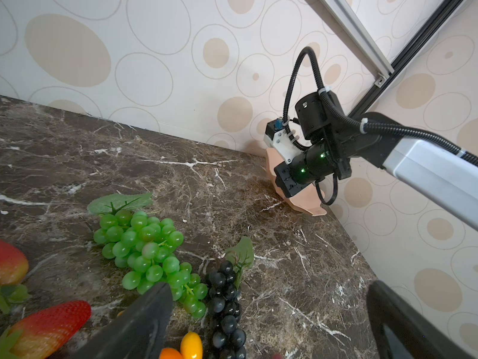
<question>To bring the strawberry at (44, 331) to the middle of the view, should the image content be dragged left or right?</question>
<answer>Right</answer>
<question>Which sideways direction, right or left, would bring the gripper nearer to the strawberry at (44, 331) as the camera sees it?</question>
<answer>Left</answer>
